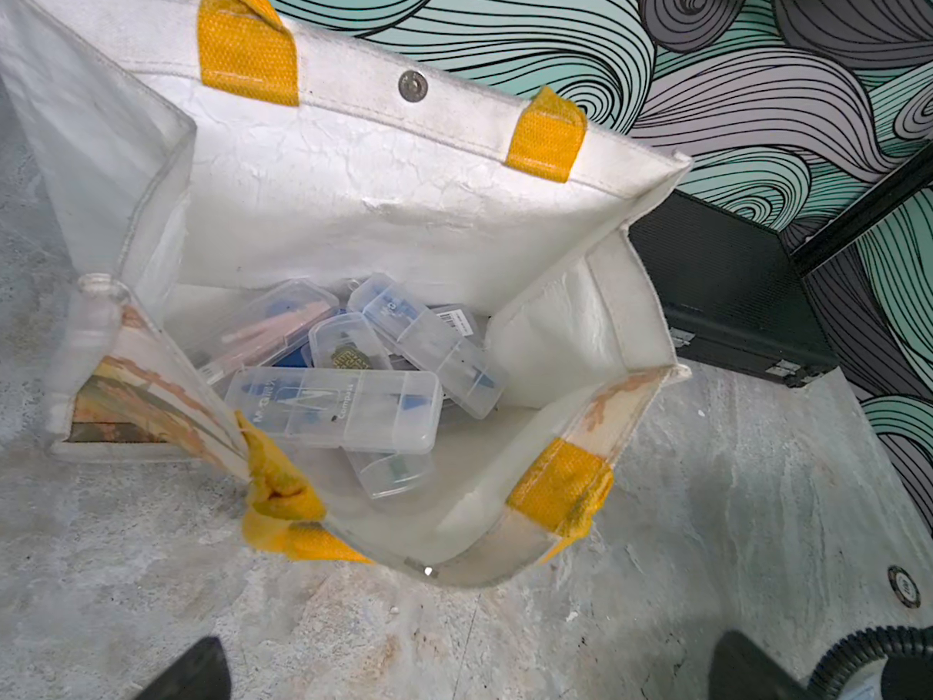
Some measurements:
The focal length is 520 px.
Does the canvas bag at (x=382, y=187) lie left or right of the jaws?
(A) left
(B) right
A
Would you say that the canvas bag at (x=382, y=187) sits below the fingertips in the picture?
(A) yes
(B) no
B
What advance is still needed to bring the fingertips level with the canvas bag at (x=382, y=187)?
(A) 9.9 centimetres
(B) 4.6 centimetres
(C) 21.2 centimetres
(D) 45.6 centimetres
C
